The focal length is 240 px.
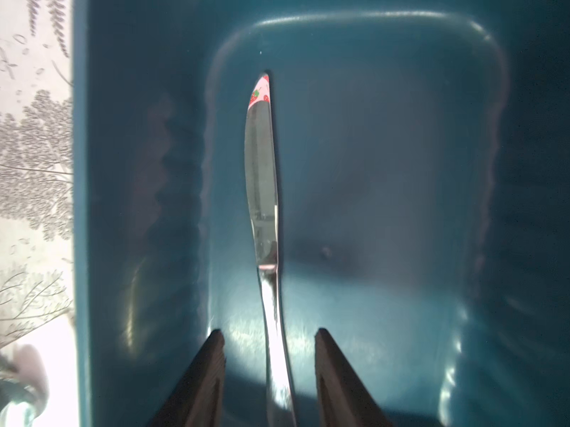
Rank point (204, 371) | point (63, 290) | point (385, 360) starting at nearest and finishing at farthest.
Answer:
point (204, 371) → point (385, 360) → point (63, 290)

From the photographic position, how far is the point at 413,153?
117mm

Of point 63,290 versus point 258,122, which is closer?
point 258,122

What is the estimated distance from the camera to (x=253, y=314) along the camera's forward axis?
0.449 feet

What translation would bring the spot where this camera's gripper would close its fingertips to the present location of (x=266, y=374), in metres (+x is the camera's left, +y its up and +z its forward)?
(0.004, -0.038, 0.044)

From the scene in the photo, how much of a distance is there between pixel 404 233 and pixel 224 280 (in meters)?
0.10

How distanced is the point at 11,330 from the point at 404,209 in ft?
0.90

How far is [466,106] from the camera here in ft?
0.36

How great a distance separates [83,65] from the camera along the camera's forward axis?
0.214 ft

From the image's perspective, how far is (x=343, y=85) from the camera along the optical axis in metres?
0.12

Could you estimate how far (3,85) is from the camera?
0.14m

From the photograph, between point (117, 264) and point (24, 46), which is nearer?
point (117, 264)

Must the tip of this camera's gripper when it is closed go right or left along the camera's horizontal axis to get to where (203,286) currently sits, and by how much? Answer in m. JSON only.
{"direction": "left", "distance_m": 0.039}

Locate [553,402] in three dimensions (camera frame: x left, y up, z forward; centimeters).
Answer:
(-8.8, -5.9, 8.7)

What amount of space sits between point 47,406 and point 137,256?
17.7 cm

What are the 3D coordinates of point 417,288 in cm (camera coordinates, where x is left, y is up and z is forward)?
(-6.5, -3.4, 12.3)

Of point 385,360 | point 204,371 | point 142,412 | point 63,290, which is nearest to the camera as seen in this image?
point 204,371

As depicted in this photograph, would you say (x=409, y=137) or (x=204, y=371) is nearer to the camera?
(x=204, y=371)

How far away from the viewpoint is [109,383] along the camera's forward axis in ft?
0.28

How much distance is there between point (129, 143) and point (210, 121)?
0.05 m

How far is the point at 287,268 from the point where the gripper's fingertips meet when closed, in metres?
0.04

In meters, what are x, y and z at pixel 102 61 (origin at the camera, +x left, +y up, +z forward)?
(0.057, 0.044, 0.069)

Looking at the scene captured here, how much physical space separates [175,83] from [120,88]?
2.9 cm

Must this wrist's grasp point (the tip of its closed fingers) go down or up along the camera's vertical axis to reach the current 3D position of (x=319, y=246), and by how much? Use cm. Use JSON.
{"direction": "up", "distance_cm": 3.2}

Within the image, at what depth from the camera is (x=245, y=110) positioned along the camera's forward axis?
12.3 centimetres

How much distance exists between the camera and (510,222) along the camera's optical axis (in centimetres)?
10.6

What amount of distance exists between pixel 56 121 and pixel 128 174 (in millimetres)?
114
